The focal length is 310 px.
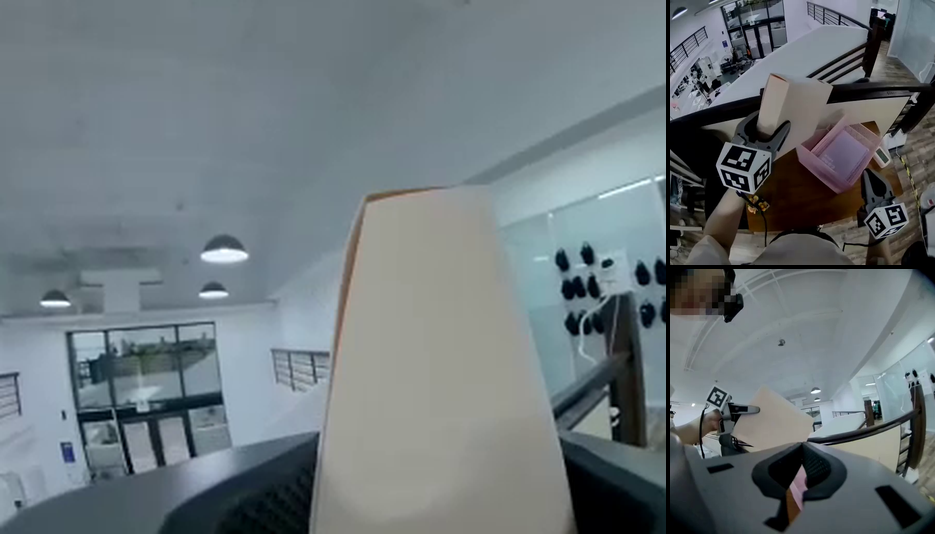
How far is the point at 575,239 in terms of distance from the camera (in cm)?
286.4

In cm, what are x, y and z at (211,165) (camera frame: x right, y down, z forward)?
(-162.5, -130.0, 411.6)

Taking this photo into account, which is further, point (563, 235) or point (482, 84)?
point (563, 235)

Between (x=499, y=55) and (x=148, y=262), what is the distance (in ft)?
21.562

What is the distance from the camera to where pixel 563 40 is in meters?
1.207

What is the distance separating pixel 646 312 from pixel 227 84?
188.11 inches

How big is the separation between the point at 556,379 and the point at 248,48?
4.843m

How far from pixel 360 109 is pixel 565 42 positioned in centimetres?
225.7

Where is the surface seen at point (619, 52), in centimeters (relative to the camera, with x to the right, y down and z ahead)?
(129.9, -111.8, 93.6)

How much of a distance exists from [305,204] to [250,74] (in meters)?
2.061

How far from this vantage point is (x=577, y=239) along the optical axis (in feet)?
9.305

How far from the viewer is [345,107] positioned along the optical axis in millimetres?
3308

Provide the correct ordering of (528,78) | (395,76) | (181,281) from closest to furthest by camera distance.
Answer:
(528,78) < (395,76) < (181,281)

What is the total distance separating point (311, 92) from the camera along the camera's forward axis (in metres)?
3.103

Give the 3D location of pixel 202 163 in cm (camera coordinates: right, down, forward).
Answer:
(-172.6, -131.8, 408.0)

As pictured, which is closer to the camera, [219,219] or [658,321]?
[658,321]

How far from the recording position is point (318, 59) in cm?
268.9

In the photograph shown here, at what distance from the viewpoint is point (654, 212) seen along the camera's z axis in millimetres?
1998

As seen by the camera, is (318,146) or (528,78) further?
(318,146)

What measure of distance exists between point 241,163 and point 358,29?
2.319 metres

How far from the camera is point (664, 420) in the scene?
5.081 ft

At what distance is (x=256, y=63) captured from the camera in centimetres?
270.5

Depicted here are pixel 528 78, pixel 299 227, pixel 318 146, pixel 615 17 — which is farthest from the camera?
pixel 299 227
